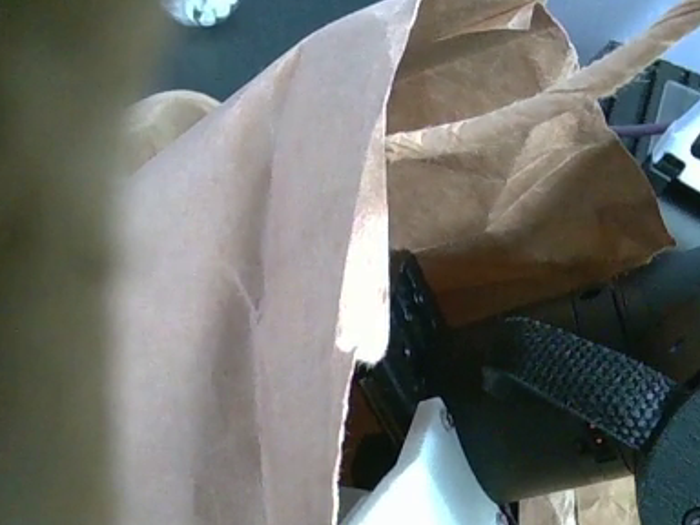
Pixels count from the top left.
depth of the surface at x=675, y=347
No need to be exact. Write numbers in words. fourteen centimetres
If I'm looking through this camera, how far away is the surface at x=686, y=192? No need to be exact. Write numbers in words. thirty-seven centimetres
Measure how far the surface at x=230, y=454 and the surface at x=391, y=509 are from each other. No need to be exact. Write numbers in words. four centimetres
What's the camera depth reading for the surface at x=538, y=223? No need to be exact. Write numbers in words. twenty-two centimetres
Taking 38 centimetres as the threshold, is the surface at x=363, y=524 beyond it from the camera? (Y/N) N
In this picture, how far from the camera is the surface at x=154, y=425? No need to be exact. Write numbers in words. seventeen centimetres
